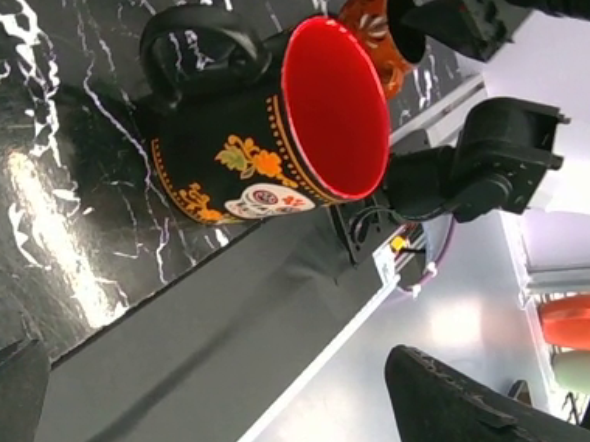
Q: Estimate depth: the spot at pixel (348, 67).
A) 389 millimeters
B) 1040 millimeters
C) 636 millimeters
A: A) 389 millimeters
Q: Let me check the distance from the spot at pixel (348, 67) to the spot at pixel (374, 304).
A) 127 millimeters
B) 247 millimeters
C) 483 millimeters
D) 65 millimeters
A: B) 247 millimeters
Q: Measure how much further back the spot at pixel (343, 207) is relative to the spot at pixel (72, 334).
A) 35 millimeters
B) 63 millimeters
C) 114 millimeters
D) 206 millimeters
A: D) 206 millimeters
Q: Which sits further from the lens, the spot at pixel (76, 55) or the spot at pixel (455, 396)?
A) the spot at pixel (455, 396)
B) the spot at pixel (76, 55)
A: B) the spot at pixel (76, 55)
